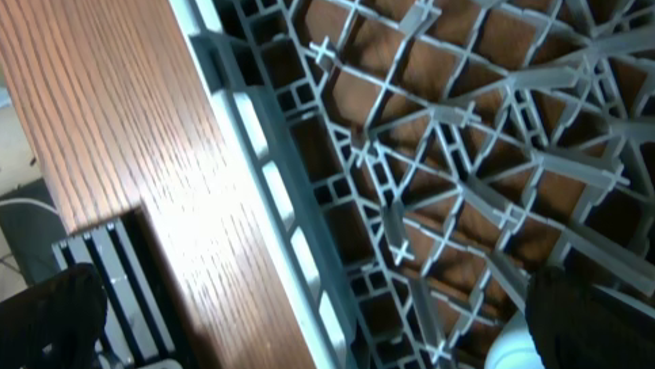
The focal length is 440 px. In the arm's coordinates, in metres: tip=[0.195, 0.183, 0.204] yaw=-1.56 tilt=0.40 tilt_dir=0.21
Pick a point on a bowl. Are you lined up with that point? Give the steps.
Bowl: pixel (510, 356)
Going straight down, the gripper lands at: (334, 165)
Gap right in the picture ≈ 0.099 m
Gap up in the picture ≈ -0.095 m
Picture right, in the arm's axes = (cos(yaw), sin(yaw)) = (cos(-1.56), sin(-1.56)) = (0.011, -1.000)
Picture up, in the arm's axes = (-sin(yaw), cos(yaw)) = (1.000, 0.011)
Move = gap right · picture right + gap up · picture up = 0.099 · (0.011, -1.000) + (-0.095) · (1.000, 0.011) = (-0.094, -0.100) m
Goal = tip + move = (0.195, 0.183) + (-0.094, -0.100) = (0.101, 0.083) m
Distance to move = √((-0.094)² + (-0.100)²) = 0.137 m
Lined up (within 0.02 m)? 0.137 ≥ 0.02, so no
